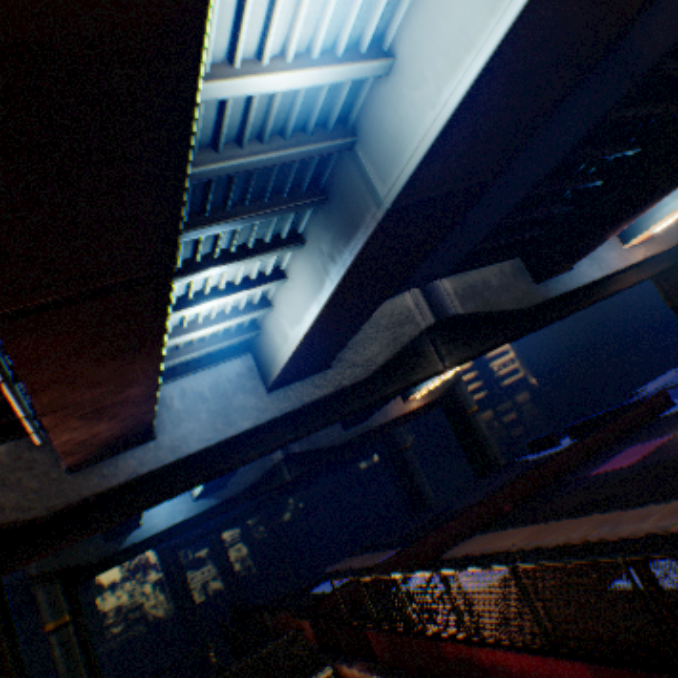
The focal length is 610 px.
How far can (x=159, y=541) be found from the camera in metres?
42.5

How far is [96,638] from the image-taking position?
73.1 meters

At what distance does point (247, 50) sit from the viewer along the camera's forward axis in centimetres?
714

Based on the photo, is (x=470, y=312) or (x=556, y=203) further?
(x=470, y=312)

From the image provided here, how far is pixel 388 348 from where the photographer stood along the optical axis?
20407 mm

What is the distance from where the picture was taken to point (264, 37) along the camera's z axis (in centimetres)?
696

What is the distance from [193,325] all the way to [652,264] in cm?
2206

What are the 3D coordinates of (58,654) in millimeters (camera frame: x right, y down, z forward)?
(-15459, 17252, 38590)

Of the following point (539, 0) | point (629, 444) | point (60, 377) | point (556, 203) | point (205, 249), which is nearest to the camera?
point (539, 0)

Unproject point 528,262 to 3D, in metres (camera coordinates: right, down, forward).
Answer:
(7.39, -3.03, 22.99)

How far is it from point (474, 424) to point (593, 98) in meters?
39.0

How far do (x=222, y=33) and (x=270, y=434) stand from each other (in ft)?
48.0

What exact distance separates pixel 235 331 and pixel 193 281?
4618 mm

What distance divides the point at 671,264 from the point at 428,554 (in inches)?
680

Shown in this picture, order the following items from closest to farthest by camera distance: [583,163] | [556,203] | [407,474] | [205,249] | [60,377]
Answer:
[60,377]
[205,249]
[583,163]
[556,203]
[407,474]

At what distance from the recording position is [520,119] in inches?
328

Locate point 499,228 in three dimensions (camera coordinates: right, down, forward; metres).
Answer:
(5.61, -3.90, 20.49)

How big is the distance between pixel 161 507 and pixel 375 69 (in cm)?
3844

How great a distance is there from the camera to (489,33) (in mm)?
6260

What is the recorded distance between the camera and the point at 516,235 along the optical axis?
69.8 feet

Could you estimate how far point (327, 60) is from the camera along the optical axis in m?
7.64

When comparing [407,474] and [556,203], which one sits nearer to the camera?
[556,203]

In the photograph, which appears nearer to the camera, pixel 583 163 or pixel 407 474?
pixel 583 163
